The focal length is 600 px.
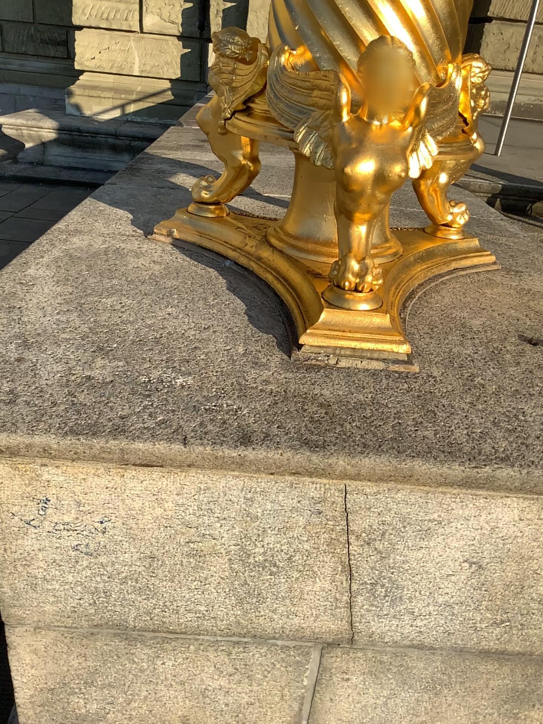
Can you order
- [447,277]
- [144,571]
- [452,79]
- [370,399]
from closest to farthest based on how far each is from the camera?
[370,399] → [144,571] → [452,79] → [447,277]

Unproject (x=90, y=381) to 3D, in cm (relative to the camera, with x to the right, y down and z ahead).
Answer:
(-27, 4, 91)

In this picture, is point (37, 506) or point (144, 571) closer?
point (37, 506)

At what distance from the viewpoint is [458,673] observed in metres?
1.22

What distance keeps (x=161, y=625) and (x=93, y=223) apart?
101 cm

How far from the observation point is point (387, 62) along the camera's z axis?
0.92 metres

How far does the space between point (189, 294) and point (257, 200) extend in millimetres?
823

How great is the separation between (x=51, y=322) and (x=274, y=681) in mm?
832

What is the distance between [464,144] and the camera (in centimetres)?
120

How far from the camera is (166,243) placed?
1502mm

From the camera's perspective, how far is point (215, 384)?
36.8 inches

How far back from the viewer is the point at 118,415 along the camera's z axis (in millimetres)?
842

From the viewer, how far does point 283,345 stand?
1.08m

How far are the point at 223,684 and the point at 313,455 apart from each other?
0.68 metres

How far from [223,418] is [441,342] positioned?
493 mm

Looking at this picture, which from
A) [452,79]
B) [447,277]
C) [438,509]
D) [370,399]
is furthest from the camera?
[447,277]

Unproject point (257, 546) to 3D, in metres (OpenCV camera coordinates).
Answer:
(-0.02, 0.34, 1.05)

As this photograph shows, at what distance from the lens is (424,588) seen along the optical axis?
43.3 inches

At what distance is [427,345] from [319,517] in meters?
0.37

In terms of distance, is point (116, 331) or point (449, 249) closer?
point (116, 331)

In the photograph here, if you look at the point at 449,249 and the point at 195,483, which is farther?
the point at 449,249

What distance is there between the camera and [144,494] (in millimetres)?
1002

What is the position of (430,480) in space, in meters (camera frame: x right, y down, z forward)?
(0.23, 0.18, 0.87)
